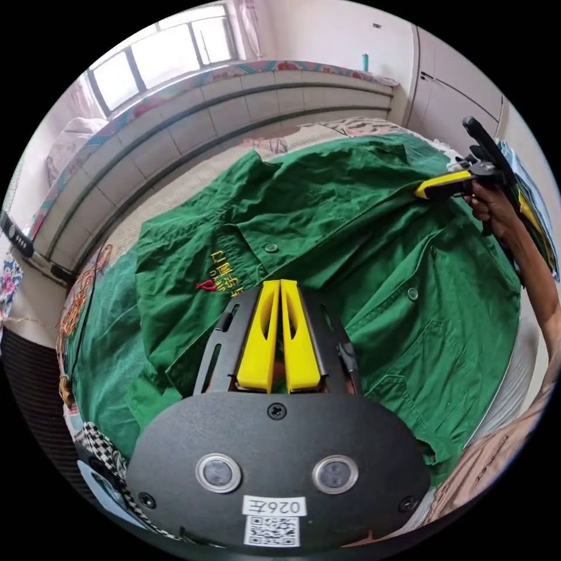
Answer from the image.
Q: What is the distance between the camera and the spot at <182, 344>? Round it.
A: about 8 inches
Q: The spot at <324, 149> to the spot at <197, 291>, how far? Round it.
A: about 18 inches
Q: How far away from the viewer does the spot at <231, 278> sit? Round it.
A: about 10 inches
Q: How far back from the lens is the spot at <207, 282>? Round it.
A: about 10 inches
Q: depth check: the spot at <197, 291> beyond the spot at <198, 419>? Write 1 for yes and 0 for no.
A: 1
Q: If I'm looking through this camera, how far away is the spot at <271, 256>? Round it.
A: about 10 inches
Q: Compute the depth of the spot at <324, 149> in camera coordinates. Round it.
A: about 13 inches
